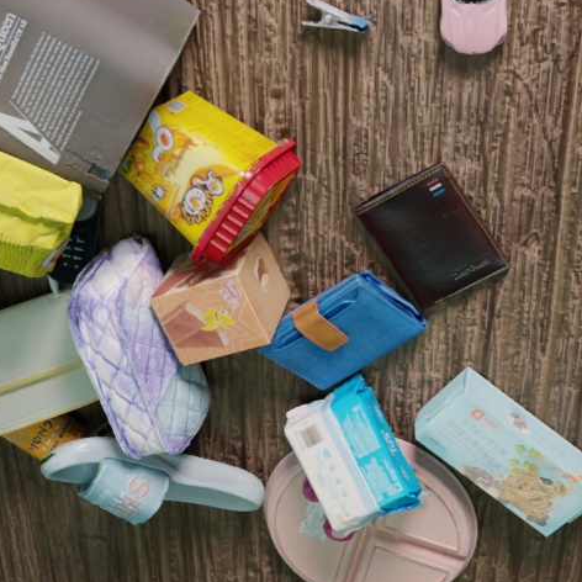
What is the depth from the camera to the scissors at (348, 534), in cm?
115.4
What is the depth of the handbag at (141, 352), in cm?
109.5
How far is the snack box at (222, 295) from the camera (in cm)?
106.6
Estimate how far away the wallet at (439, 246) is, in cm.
102.3
